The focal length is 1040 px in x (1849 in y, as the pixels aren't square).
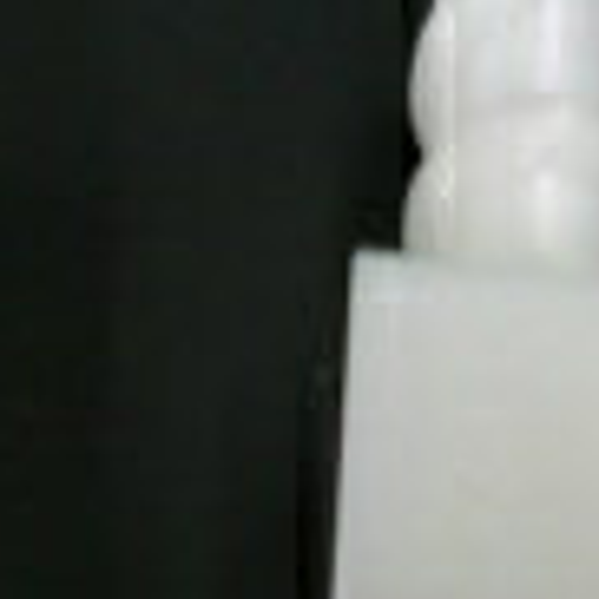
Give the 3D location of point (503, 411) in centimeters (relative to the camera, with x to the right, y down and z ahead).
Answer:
(1.7, 0.5, 8.6)

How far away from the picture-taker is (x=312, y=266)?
12.4cm

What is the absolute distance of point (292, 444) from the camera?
4.74 inches

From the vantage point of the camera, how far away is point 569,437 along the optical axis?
8.4 centimetres

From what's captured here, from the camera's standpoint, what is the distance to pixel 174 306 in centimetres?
12.6

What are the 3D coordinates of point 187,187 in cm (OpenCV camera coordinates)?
(-1.4, -0.8, 12.9)

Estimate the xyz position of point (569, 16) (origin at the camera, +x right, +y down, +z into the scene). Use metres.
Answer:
(0.026, -0.015, 0.099)

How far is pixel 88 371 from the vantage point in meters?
0.126

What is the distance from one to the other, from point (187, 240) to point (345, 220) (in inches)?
0.76

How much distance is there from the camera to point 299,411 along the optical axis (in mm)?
121

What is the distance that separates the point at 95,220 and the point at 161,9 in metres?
0.018

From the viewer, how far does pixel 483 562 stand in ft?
0.274

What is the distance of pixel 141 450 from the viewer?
123 millimetres

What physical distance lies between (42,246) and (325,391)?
37mm

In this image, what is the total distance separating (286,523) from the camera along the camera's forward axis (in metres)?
0.118

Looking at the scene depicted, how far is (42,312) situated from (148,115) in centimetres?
1.9

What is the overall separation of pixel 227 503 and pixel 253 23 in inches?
1.39
